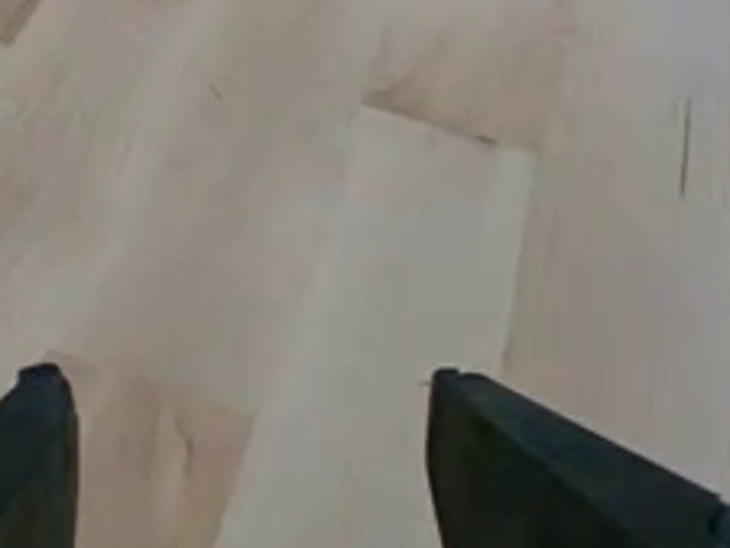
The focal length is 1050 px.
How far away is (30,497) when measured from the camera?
79 mm

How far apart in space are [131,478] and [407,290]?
0.241 feet

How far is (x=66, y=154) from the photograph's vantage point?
234 millimetres

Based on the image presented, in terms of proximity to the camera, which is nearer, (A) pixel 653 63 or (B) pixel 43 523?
(B) pixel 43 523

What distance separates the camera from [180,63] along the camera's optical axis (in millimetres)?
259

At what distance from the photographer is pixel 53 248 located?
217 mm

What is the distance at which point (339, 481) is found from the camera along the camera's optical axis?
20.0 centimetres

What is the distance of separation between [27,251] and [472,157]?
0.11m

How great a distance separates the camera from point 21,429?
0.09 meters

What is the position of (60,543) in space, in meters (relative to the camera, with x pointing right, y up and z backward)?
(-0.027, -0.024, -0.092)

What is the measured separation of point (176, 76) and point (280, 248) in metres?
0.06

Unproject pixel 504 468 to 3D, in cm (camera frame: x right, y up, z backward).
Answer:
(1.1, -1.6, -9.0)

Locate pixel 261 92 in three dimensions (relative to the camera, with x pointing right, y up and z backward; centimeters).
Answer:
(-2.6, 4.5, -25.8)

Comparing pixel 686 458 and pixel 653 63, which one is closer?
pixel 686 458

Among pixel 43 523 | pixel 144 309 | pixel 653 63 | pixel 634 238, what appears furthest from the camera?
pixel 653 63

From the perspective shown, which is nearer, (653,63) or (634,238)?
(634,238)

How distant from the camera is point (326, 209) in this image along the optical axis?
23.9 centimetres

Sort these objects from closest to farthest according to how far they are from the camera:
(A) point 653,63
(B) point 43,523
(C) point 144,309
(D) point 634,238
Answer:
(B) point 43,523, (C) point 144,309, (D) point 634,238, (A) point 653,63

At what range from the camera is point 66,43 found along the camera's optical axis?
10.06 inches

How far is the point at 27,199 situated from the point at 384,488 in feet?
0.32

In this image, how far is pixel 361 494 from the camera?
19.9 centimetres

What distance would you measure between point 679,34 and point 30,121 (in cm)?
17.7

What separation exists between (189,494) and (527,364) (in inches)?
2.98
